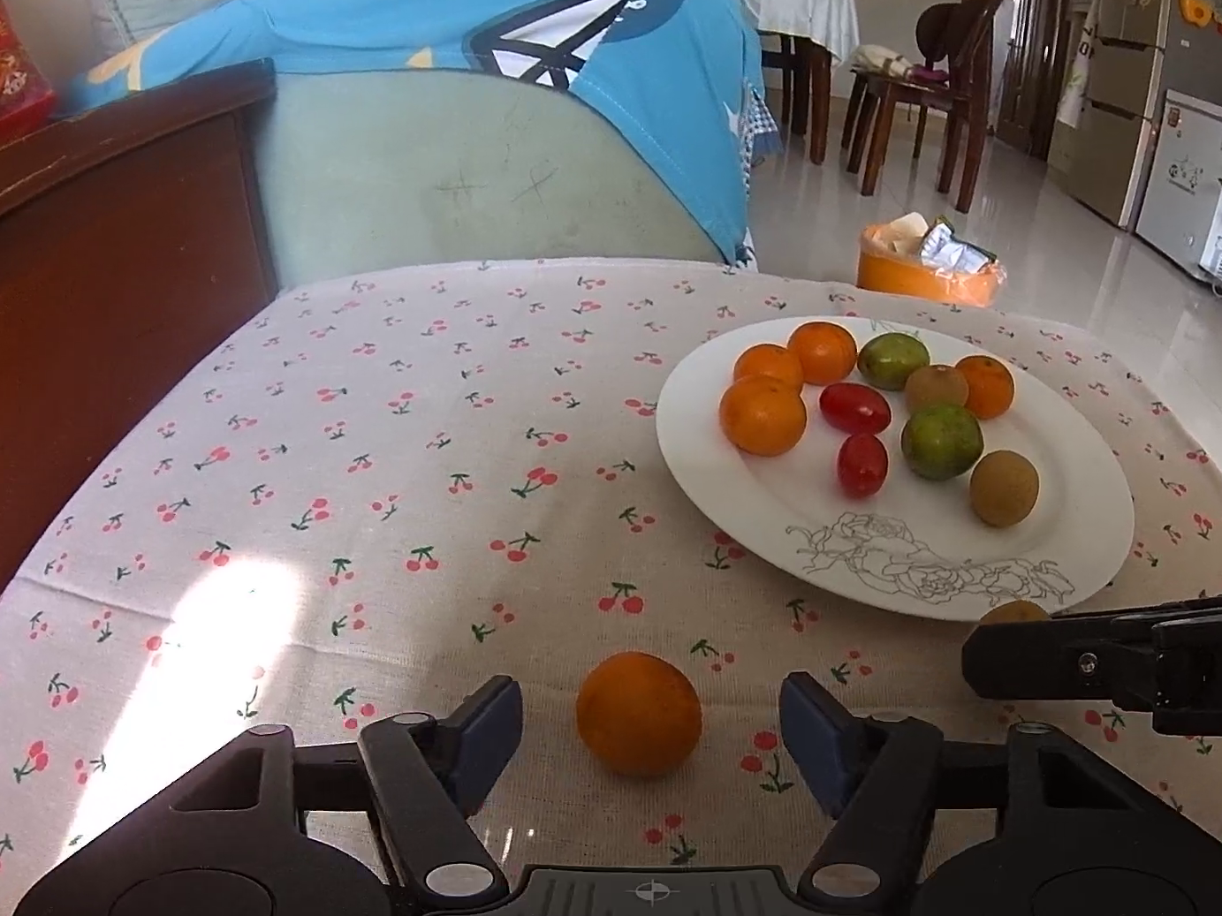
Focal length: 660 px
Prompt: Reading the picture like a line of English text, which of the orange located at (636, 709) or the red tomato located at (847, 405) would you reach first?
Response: the orange

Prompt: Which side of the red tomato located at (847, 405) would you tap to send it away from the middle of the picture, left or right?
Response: left

